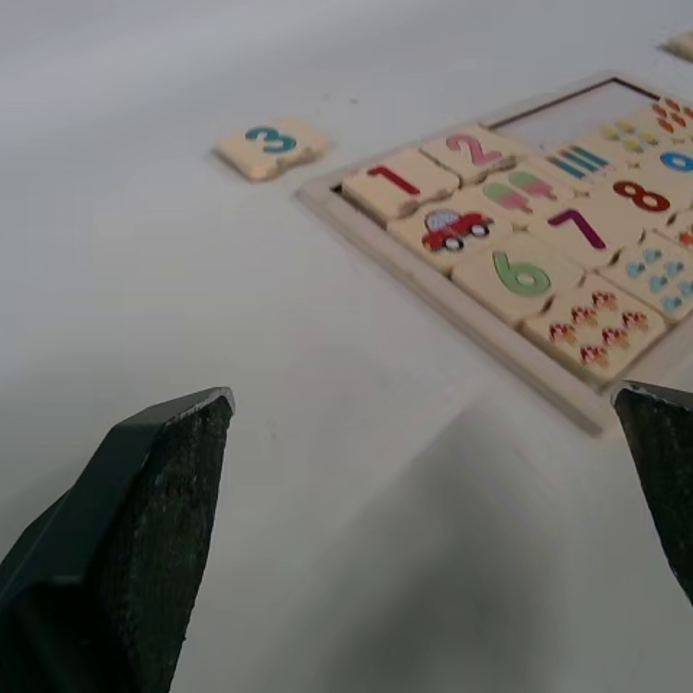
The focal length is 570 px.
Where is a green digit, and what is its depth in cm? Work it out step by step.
Pixel: (510, 275)
Endpoints: (495, 267), (547, 288)
Size in pixels = √((547 - 495)² + (288 - 267)²) = 56 px
Actual size ≈ 1.7 cm
Depth = focal length × actual size / size in pixels = 570 × 1.7 / 56 = 17.3 cm
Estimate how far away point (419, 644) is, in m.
0.104
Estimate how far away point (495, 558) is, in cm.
11.7
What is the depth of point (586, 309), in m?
0.164
